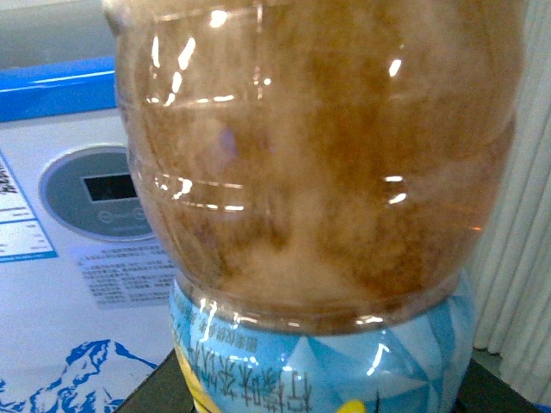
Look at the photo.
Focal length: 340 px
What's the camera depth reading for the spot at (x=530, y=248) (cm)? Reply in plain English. 66.3 centimeters.
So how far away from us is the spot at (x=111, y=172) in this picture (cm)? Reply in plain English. 23.2 centimeters from the camera.
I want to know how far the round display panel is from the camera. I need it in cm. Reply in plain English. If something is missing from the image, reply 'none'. I'd say 24.1 centimeters.
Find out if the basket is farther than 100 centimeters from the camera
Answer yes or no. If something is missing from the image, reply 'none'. none
